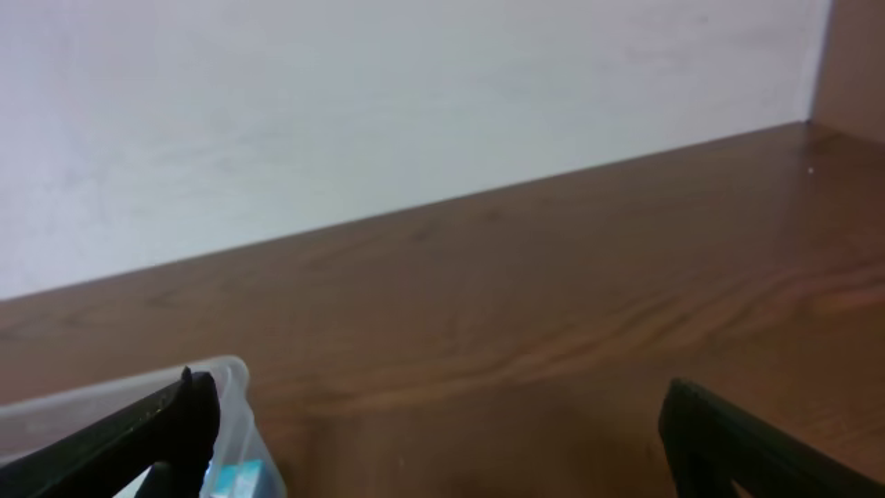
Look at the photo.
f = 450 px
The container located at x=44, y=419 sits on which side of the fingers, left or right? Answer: Left.
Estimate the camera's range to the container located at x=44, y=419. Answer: 10.7 inches.
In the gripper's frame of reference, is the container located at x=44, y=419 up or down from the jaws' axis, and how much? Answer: Down: 5.4 inches.
